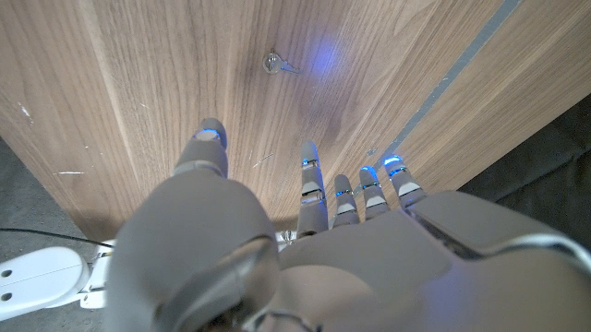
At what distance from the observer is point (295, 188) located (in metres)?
0.364

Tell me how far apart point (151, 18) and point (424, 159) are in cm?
40.8

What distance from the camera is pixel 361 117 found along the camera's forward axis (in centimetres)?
27.3

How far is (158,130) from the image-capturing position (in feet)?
0.772

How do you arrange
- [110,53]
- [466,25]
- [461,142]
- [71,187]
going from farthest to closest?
[461,142], [71,187], [466,25], [110,53]

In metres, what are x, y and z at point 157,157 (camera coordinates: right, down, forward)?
(-0.178, -0.022, 0.263)

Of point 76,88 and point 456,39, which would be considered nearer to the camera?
point 76,88

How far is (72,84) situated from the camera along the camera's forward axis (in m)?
0.187

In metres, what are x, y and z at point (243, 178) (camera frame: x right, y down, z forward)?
(-0.083, 0.003, 0.321)

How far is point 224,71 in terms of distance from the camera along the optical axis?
0.201 metres

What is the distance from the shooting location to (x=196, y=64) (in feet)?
0.630

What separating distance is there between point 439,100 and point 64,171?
48.9 cm

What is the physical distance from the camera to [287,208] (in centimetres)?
40.9

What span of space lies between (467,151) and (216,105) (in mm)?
429

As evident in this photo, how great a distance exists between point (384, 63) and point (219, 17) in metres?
0.169

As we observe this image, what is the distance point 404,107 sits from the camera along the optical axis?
273mm

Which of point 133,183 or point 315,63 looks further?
point 133,183

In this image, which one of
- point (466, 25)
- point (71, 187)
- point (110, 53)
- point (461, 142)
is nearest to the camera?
point (110, 53)

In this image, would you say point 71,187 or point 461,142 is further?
point 461,142

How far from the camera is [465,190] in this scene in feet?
1.537

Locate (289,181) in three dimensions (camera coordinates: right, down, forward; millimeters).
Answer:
(-12, 8, 346)

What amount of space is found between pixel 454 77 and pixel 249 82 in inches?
9.78

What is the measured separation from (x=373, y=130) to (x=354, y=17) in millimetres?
141
